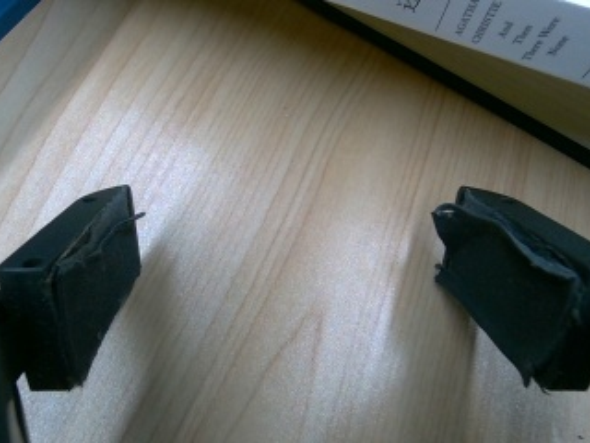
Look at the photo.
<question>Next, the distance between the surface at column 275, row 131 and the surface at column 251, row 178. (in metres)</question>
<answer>0.017 metres</answer>
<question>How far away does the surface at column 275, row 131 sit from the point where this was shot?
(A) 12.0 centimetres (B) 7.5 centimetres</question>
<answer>A</answer>
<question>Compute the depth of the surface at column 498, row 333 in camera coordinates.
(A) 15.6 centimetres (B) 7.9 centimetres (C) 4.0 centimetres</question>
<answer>B</answer>
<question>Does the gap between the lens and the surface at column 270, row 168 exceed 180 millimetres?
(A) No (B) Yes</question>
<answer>A</answer>
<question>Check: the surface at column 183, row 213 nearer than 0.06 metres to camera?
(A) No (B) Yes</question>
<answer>A</answer>
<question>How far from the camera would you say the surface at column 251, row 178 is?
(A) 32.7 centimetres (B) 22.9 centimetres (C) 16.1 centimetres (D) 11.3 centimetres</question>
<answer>D</answer>
